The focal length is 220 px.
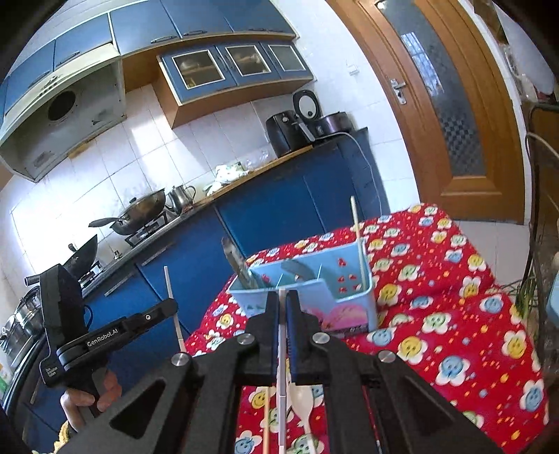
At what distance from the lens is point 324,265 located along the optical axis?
0.960ft

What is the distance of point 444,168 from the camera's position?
1035mm

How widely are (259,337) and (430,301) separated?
285 mm

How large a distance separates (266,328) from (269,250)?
547 millimetres

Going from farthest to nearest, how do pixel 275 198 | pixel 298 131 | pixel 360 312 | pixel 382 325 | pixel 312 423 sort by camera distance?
1. pixel 298 131
2. pixel 275 198
3. pixel 382 325
4. pixel 360 312
5. pixel 312 423

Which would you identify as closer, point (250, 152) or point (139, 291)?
point (139, 291)

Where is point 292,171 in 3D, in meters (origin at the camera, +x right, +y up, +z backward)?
(0.062, 0.346, -1.003)

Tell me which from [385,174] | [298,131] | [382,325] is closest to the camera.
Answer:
[382,325]

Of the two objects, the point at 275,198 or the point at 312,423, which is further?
the point at 275,198

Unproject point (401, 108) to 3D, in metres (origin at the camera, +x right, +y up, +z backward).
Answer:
(0.784, 0.868, -1.018)

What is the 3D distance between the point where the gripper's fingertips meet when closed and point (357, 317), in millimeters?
162

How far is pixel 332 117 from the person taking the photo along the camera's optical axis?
1.26m

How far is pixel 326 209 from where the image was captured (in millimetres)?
1152

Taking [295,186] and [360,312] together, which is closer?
[360,312]

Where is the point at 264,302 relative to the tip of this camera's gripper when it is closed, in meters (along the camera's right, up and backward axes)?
(-0.021, -0.042, -0.146)

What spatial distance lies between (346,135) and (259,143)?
61.6 cm

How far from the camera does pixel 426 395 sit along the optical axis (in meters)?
0.04

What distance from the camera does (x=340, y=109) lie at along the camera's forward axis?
4.512ft

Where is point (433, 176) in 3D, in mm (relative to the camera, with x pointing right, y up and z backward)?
(1038, 449, -1130)

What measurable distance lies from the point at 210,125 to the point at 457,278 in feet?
4.87

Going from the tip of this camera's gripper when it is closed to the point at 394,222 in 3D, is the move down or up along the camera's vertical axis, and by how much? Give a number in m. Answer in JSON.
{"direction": "up", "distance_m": 0.085}

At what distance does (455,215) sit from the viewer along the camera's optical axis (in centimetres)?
113.2

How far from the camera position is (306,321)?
94mm

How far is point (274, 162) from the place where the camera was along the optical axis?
0.91m

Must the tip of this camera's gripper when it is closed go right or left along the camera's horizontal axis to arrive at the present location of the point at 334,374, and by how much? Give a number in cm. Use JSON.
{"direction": "right", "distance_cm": 1.7}

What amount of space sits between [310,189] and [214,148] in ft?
2.30

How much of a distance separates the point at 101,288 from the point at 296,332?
81.8cm
